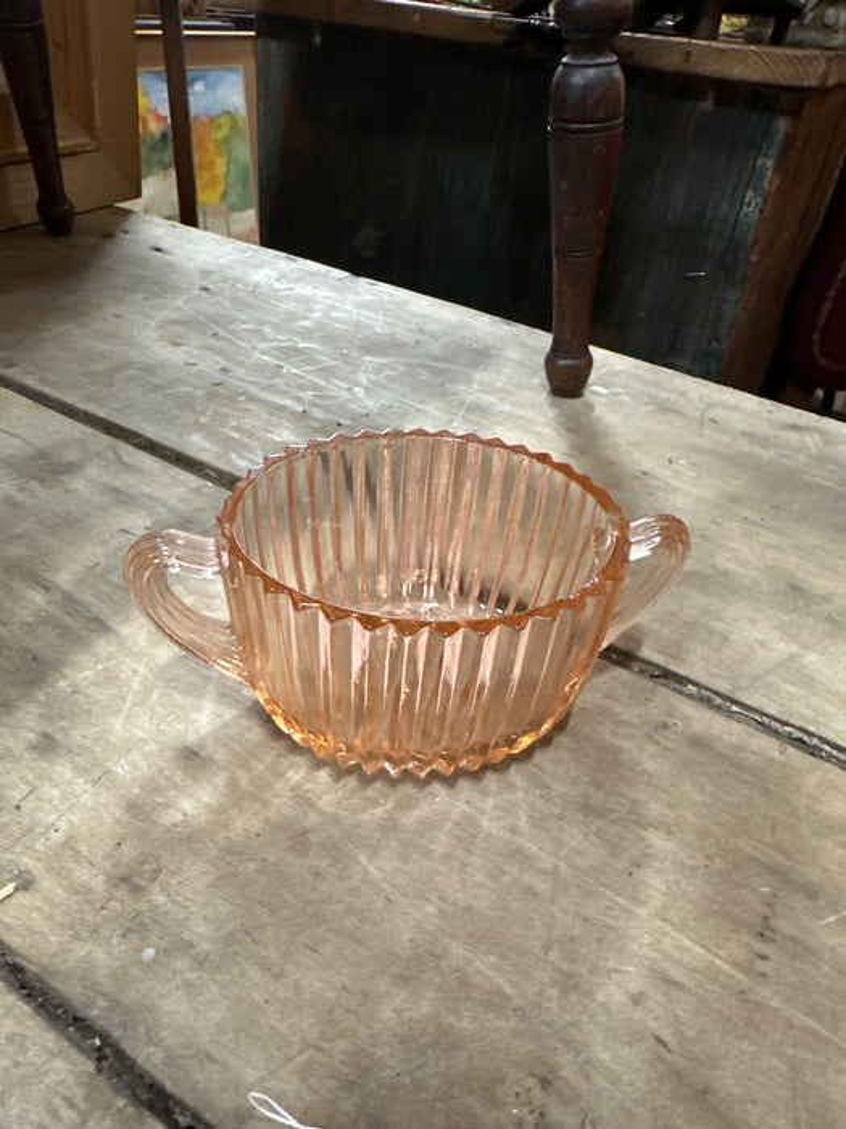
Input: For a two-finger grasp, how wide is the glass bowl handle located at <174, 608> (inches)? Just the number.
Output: 0.9
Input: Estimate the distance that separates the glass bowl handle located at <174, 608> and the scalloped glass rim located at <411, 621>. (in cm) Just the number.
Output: 7.5
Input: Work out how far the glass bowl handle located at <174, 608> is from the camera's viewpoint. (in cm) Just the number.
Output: 41.2
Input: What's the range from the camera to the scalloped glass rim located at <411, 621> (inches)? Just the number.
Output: 14.7
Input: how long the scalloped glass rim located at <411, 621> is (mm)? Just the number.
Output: 104
